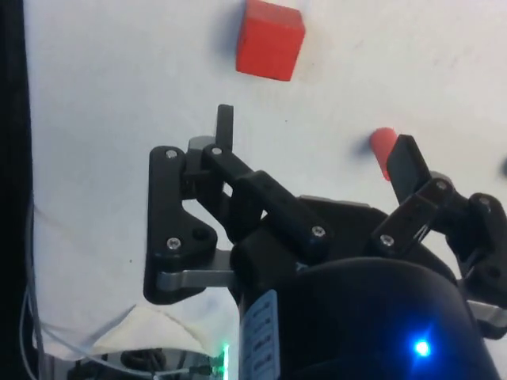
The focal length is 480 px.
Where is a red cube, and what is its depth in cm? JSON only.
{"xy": [271, 39], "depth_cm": 41.0}
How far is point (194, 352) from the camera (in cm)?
75.8
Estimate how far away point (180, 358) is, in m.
0.76
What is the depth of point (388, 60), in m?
0.48
